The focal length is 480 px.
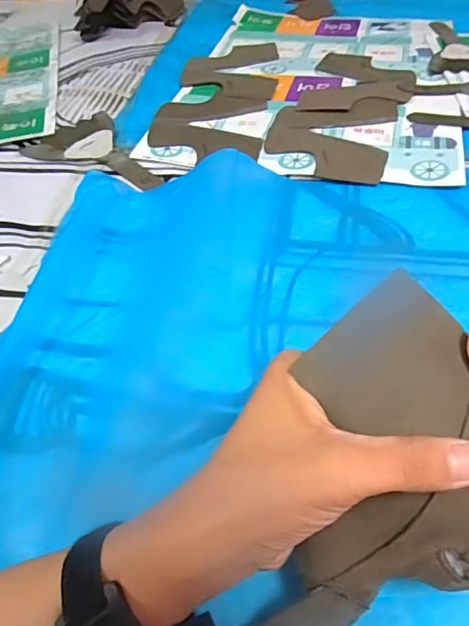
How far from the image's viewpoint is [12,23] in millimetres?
1020

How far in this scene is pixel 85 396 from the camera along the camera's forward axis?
1.194 ft

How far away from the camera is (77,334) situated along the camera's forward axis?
1.337ft

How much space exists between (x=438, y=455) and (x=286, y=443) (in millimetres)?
59

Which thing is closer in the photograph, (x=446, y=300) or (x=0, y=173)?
(x=446, y=300)

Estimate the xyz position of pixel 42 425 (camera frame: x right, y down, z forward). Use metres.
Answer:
(-0.140, 0.082, 0.351)

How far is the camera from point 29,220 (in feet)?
1.721

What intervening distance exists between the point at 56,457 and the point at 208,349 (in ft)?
0.439

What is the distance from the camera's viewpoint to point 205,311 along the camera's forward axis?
0.406 metres

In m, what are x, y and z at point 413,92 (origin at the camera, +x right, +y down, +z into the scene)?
(0.242, -0.298, 0.636)

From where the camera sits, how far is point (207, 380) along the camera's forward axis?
36.9cm

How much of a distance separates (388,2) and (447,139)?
54.1 centimetres

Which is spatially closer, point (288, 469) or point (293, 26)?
point (288, 469)

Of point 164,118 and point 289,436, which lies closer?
point 289,436

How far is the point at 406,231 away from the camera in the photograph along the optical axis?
469 mm

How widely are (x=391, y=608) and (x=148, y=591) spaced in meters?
0.143

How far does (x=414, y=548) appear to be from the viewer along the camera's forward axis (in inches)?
8.24

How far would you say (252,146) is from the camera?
1.934ft

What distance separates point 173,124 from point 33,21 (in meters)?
0.629

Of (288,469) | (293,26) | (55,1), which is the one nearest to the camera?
(288,469)

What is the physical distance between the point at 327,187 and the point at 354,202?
3.9 centimetres

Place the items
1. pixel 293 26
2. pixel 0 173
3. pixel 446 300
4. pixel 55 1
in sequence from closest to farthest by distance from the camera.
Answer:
pixel 446 300, pixel 0 173, pixel 293 26, pixel 55 1

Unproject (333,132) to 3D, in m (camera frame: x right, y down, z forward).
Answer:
(0.125, -0.227, 0.594)
